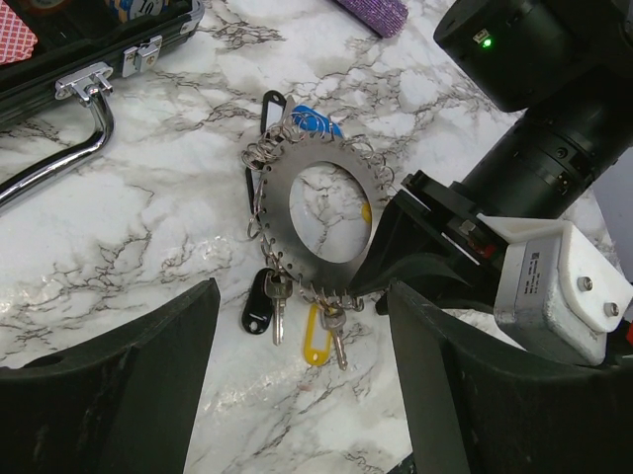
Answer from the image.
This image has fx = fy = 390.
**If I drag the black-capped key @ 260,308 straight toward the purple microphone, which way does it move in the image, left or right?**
right

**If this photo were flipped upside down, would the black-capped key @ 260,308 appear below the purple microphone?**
no

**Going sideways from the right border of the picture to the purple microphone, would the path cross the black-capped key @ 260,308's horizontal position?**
no

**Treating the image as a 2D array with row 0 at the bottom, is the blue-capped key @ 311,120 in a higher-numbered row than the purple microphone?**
no

